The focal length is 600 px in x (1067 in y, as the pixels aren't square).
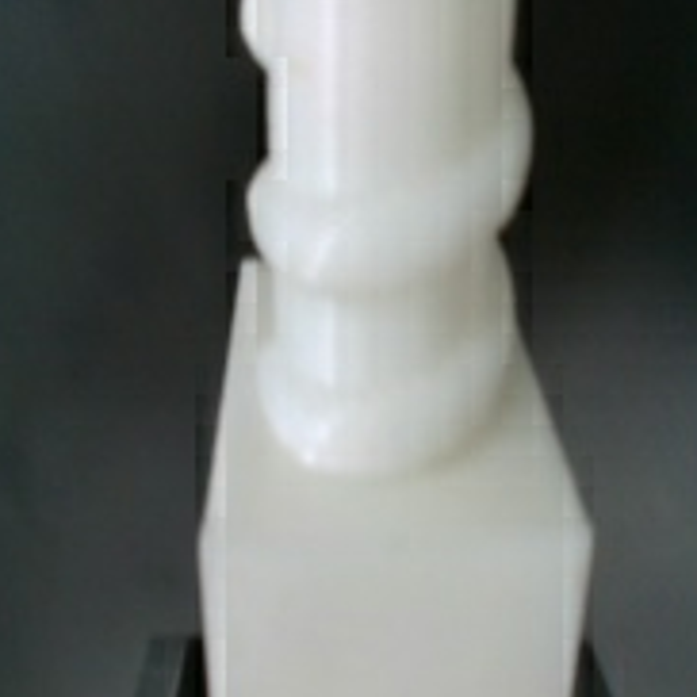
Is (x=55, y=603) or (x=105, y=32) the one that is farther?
(x=55, y=603)

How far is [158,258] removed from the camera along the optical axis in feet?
0.327

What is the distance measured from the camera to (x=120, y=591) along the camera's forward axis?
0.374 feet

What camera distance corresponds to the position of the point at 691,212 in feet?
0.309

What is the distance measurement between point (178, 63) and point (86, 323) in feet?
0.102

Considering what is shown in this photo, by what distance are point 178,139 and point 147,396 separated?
2.7 centimetres

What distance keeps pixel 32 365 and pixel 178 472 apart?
0.090 feet

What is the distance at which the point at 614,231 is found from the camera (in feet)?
0.313

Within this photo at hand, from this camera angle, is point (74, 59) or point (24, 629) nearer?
point (74, 59)

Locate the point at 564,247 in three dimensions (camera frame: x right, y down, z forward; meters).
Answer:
(0.034, -0.009, 0.096)

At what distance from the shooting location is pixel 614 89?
9.1 cm

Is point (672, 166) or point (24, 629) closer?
point (672, 166)

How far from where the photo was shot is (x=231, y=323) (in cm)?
10.1

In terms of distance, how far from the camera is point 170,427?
10.6 centimetres

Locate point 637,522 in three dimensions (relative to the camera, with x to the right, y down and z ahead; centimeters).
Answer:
(4.9, 1.7, 10.6)

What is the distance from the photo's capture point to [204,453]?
0.107 m

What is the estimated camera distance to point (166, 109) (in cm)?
9.4

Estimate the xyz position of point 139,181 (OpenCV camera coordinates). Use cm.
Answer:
(-3.4, -1.5, 9.7)

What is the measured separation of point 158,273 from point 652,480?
0.085 m
